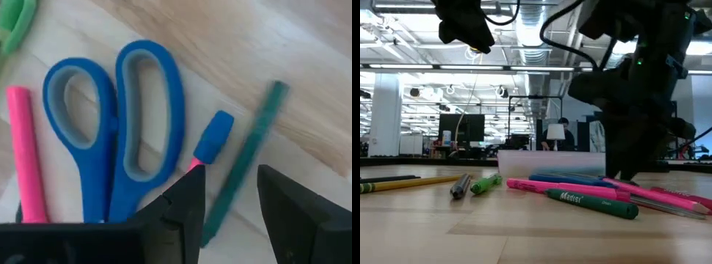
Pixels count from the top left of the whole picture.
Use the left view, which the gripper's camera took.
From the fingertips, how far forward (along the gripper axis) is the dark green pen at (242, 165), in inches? Close to 0.3 in.
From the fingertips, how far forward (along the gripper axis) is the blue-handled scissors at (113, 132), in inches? Close to 0.7 in.
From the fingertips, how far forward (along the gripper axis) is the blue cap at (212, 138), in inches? Close to 0.3 in.
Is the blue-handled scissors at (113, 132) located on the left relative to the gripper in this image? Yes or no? yes
